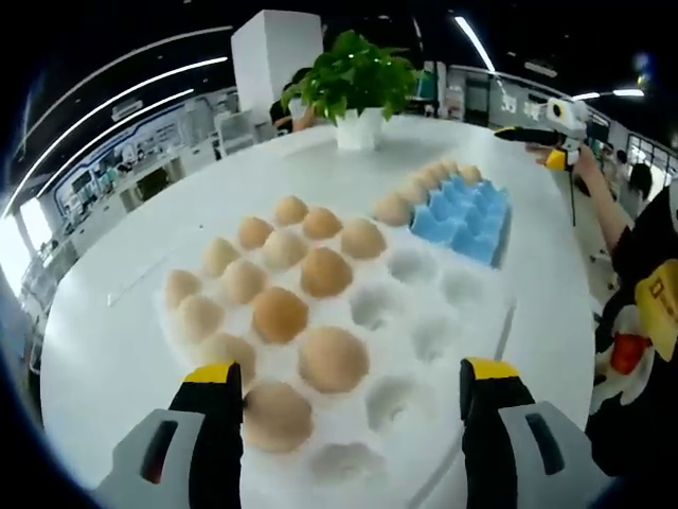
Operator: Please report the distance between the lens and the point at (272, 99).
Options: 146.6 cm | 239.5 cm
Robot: 239.5 cm
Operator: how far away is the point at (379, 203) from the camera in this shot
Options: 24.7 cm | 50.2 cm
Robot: 24.7 cm
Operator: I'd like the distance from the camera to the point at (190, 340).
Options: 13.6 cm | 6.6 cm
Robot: 13.6 cm
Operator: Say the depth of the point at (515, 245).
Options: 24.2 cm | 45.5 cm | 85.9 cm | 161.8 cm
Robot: 24.2 cm
